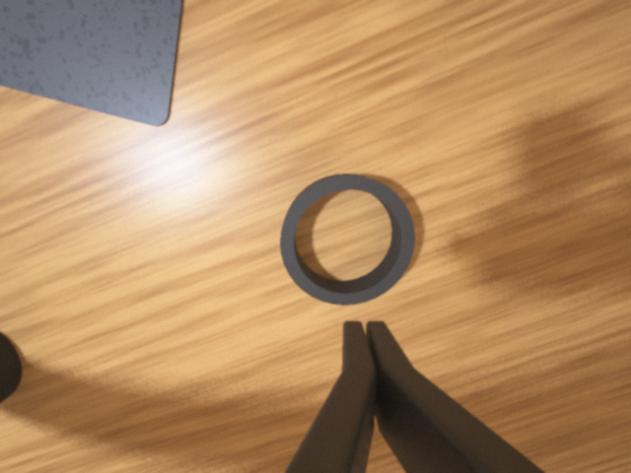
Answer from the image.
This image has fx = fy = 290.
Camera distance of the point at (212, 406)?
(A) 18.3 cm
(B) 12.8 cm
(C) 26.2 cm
(C) 26.2 cm
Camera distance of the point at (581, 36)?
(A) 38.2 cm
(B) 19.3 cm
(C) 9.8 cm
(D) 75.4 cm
(B) 19.3 cm
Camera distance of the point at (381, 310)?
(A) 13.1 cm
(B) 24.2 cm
(B) 24.2 cm
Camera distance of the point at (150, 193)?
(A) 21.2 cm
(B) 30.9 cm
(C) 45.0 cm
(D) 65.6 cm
(A) 21.2 cm
